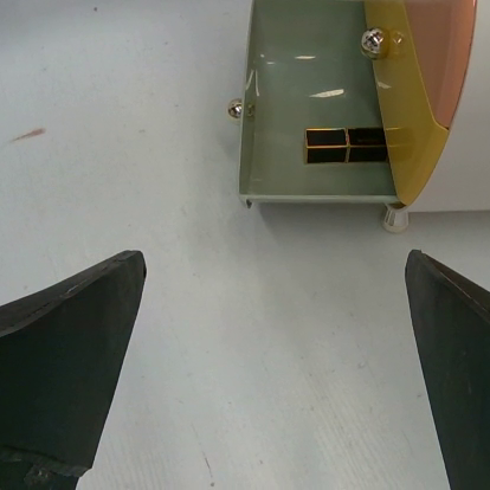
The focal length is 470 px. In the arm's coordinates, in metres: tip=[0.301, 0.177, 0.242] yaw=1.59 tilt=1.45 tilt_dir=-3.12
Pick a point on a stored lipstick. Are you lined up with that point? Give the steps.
Stored lipstick: at (343, 144)
Where the gripper would land if lowered straight down: (267, 397)
Error right in the image ≈ 0.056 m
Error up in the image ≈ 0.197 m
Image right, in the arm's axes = (cos(yaw), sin(yaw)) = (cos(1.59), sin(1.59)) = (-0.019, 1.000)
Image up, in the arm's axes = (-sin(yaw), cos(yaw)) = (-1.000, -0.019)
Move = error right · image right + error up · image up = 0.056 · (-0.019, 1.000) + 0.197 · (-1.000, -0.019) = (-0.198, 0.052) m
Target = tip + move = (0.301, 0.177) + (-0.198, 0.052) = (0.103, 0.229) m
Length of the move = √((-0.198)² + 0.052²) = 0.205 m
Lined up (within 0.02 m)? 0.205 ≥ 0.02, so no
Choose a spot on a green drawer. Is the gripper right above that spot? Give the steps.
Green drawer: at (270, 76)
Where the gripper would land if lowered straight down: (267, 397)
Error right in the image ≈ -0.011 m
Error up in the image ≈ 0.286 m
Image right, in the arm's axes = (cos(yaw), sin(yaw)) = (cos(1.59), sin(1.59)) = (-0.019, 1.000)
Image up, in the arm's axes = (-sin(yaw), cos(yaw)) = (-1.000, -0.019)
Move = error right · image right + error up · image up = -0.011 · (-0.019, 1.000) + 0.286 · (-1.000, -0.019) = (-0.286, -0.016) m
Target = tip + move = (0.301, 0.177) + (-0.286, -0.016) = (0.015, 0.161) m
Length of the move = √((-0.286)² + (-0.016)²) = 0.286 m
Lined up (within 0.02 m)? 0.286 ≥ 0.02, so no
